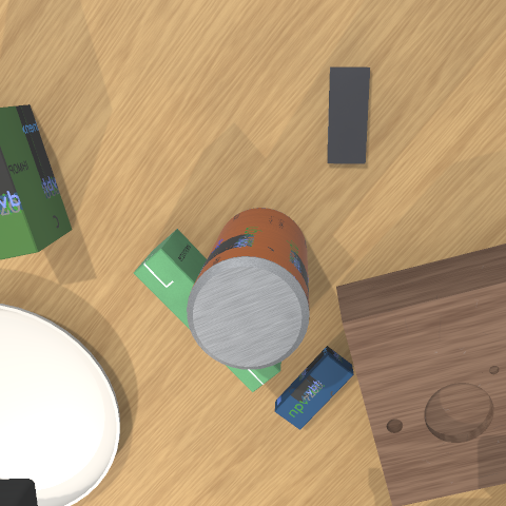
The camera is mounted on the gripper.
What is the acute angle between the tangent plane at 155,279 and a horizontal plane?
0 degrees
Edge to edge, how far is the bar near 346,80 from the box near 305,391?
0.142 m
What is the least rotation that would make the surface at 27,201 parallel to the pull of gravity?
0 degrees
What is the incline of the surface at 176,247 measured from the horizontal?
90 degrees
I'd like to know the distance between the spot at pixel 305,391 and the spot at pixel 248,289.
0.166 m
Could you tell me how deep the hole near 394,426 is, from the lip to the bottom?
0.006 m
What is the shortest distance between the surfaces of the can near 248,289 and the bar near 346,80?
0.047 m
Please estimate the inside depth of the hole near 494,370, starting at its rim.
0.003 m
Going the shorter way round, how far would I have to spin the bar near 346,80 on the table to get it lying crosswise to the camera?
89 degrees
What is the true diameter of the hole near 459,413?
0.047 m
